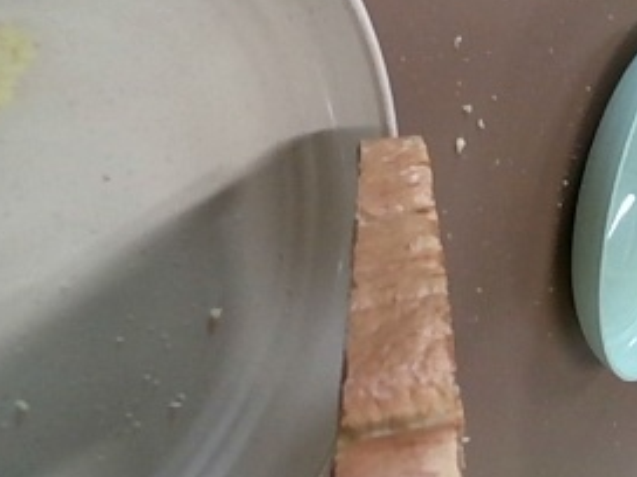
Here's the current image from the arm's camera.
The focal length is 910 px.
quick check: the spot at (x=617, y=12) or the spot at (x=29, y=153) closer to cam? the spot at (x=29, y=153)
What distance is the spot at (x=317, y=375) from the camera at? approximately 0.274 m
How much more distant than the spot at (x=10, y=85) is the spot at (x=429, y=64)? approximately 0.114 m
Is the spot at (x=329, y=333) more than 0.1 m from where the picture was taken? yes
Please report the distance between the lens and the spot at (x=488, y=223). approximately 0.356 m
Please compute the straight-line distance between the spot at (x=617, y=12) and the spot at (x=317, y=375). approximately 0.234 m
Please give distance of the spot at (x=10, y=85) from the spot at (x=429, y=64). approximately 0.152 m
